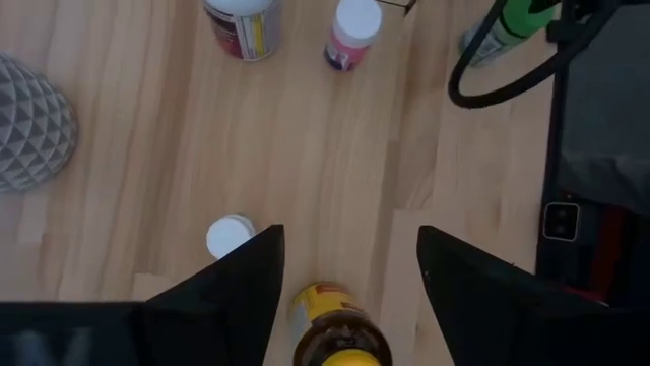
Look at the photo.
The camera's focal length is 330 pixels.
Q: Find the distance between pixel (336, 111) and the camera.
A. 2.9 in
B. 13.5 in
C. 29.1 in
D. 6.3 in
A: B. 13.5 in
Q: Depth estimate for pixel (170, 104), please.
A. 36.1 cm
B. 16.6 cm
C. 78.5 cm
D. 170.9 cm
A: A. 36.1 cm
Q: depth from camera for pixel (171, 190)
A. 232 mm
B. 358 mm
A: B. 358 mm
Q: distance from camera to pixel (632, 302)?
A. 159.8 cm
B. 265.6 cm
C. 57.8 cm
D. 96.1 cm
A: D. 96.1 cm
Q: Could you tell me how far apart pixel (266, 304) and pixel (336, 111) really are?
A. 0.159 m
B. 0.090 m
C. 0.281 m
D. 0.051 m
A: C. 0.281 m
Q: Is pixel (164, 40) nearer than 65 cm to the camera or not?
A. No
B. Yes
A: B. Yes
